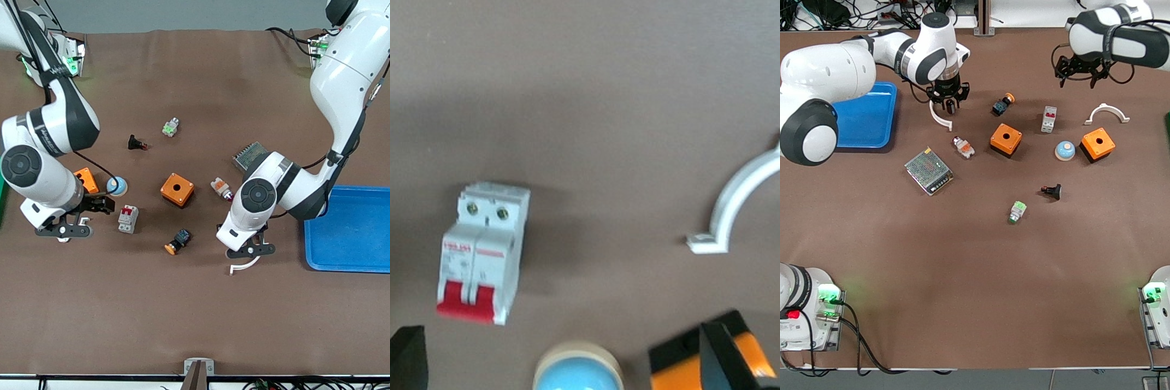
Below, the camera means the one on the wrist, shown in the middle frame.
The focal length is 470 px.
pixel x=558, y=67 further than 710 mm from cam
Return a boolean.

False

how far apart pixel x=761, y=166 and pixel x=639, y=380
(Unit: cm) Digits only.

17.5

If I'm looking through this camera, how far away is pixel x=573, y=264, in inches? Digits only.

12.6

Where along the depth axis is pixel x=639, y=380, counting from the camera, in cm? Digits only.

34.1

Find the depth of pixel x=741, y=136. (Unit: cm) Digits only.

29.0

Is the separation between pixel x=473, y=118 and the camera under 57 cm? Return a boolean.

True

